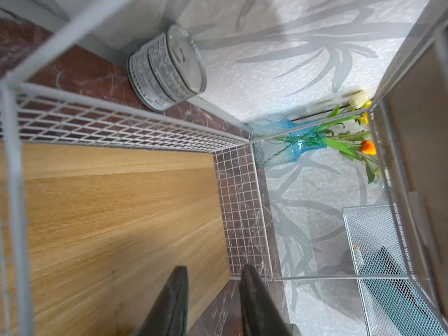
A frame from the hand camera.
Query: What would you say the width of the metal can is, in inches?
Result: Measured across, the metal can comes to 3.5 inches.
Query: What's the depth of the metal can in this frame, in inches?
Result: The metal can lies at roughly 9.1 inches from the camera.
